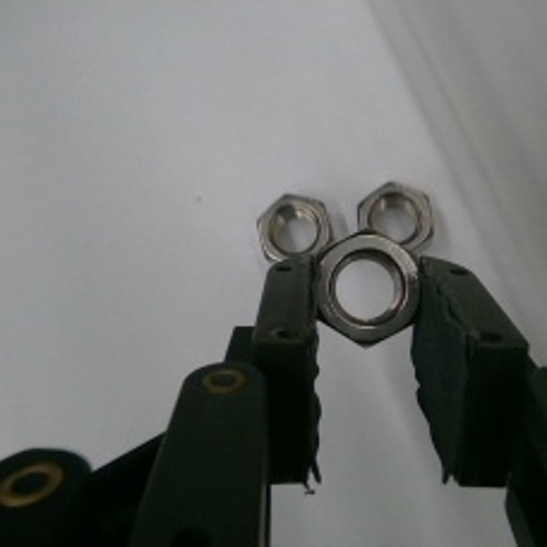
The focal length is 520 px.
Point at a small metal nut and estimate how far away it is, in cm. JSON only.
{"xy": [293, 207], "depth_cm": 16.2}
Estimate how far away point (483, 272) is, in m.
0.158
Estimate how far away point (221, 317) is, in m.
0.166
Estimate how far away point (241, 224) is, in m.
0.171
